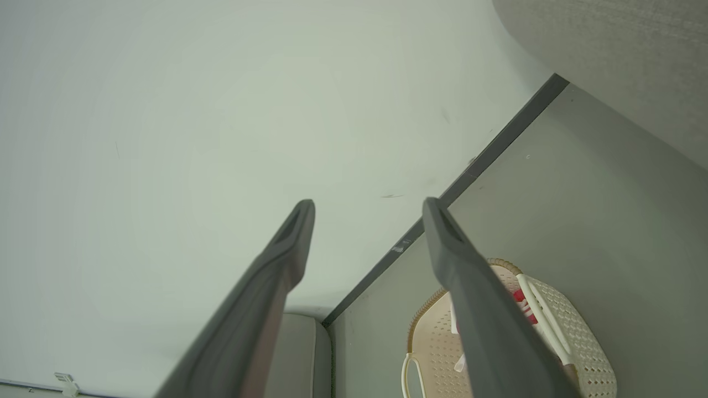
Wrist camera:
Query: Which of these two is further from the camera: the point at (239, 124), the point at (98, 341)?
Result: point at (98, 341)
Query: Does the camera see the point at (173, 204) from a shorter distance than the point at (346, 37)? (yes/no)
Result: No.
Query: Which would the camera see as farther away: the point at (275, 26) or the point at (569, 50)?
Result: point at (275, 26)
